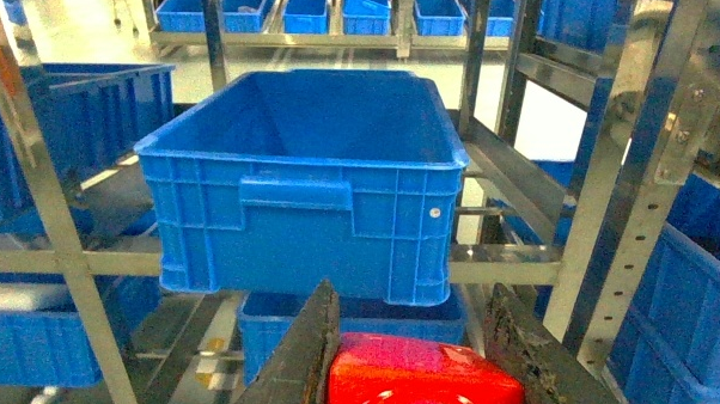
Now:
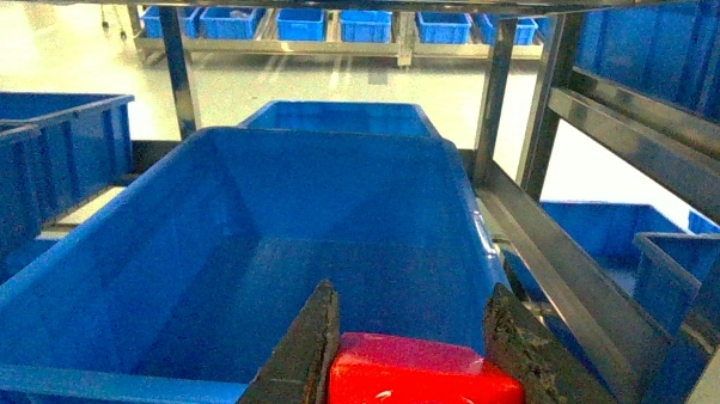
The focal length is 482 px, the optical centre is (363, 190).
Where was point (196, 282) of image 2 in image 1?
hidden
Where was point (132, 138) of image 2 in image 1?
[173, 101]
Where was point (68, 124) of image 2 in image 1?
[131, 81]
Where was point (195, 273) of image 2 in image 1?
hidden
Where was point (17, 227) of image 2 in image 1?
[101, 154]
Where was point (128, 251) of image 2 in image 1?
[211, 136]
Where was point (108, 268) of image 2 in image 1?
[201, 141]
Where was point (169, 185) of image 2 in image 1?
[230, 103]
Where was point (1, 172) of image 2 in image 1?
[93, 108]
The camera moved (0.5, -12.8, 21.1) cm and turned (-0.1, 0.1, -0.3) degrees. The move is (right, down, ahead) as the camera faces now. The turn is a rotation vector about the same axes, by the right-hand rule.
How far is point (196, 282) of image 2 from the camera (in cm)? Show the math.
Match in image 1: hidden, so can't triangulate
Depth ≈ 57.8 cm
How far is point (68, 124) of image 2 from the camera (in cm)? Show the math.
Match in image 1: (131, 81)
Lens distortion: small
Corrected for the turn = (131, 81) rotated by (0.1, -0.1, 0.3) degrees = (130, 79)
Parallax in x = 130 - 68 = 62 px
Pixels from centre = 130 - 363 = -233 px
Depth = (focal length × move right - pixels from centre × move ahead) / parallax = (482 × 0.5 - (-233) × 21.1) / 62 = (241 - (-4916.3)) / 62 = 5157.3 / 62 = 83.2 cm
